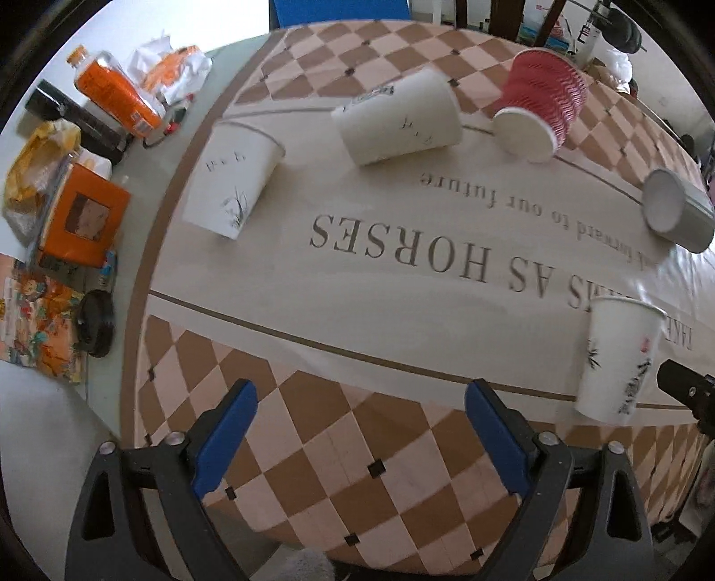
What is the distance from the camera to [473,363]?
18.7 cm

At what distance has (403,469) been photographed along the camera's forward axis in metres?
0.183

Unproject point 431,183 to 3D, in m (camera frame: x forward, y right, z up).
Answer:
(0.209, 0.060, 0.100)

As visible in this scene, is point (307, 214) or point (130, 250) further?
point (130, 250)

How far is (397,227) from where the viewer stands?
0.682 ft

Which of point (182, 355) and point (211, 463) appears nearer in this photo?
point (211, 463)

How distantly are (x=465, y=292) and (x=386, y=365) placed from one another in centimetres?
8.0

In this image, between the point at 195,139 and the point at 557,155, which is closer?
the point at 557,155

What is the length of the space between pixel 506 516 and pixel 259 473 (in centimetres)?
22.5

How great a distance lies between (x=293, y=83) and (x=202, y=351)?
0.321m

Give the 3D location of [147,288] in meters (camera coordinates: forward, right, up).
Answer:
(0.237, -0.234, 0.016)

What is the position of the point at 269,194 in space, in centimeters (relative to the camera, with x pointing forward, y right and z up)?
(22.8, -8.2, 10.0)

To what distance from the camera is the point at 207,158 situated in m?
0.170

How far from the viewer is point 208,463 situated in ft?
0.216

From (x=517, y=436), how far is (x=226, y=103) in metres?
0.431

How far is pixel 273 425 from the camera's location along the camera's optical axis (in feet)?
0.657

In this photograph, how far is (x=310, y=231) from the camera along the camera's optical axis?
21.7 cm

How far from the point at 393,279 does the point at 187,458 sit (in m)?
0.174

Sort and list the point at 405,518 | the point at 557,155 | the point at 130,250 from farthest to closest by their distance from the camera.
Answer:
the point at 130,250 → the point at 557,155 → the point at 405,518

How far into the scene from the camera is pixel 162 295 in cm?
23.3

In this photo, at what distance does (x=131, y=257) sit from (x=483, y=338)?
387 millimetres

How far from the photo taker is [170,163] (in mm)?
261

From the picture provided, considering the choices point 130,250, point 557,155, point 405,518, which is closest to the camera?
point 405,518
